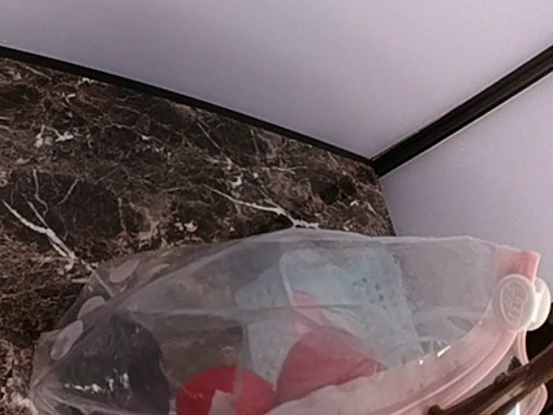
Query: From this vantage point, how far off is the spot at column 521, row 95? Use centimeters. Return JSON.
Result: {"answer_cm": 72.4}
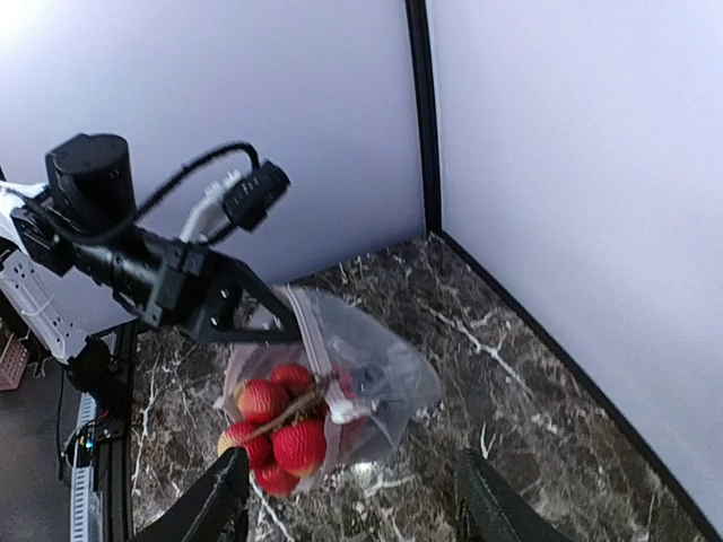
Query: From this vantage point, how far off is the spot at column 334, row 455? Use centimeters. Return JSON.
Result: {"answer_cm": 27.5}
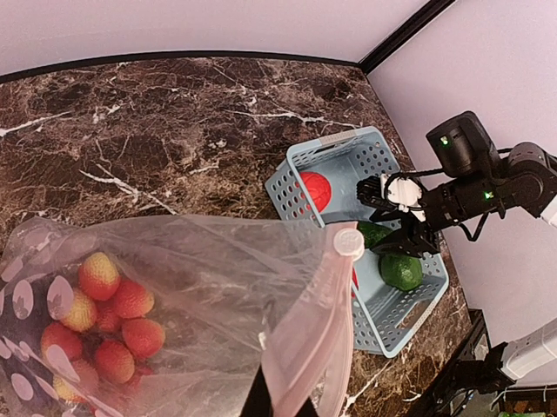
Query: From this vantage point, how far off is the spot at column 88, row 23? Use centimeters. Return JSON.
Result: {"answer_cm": 30.3}
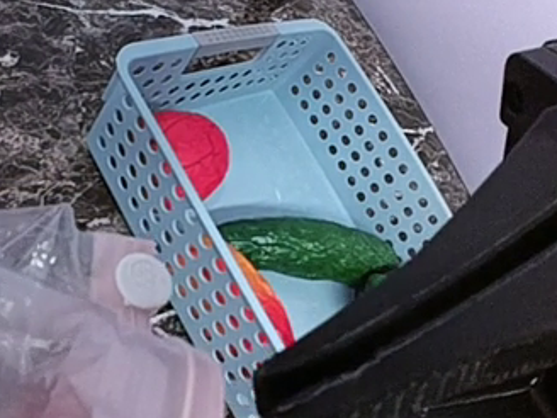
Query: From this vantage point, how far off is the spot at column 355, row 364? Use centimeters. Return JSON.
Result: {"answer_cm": 9.5}
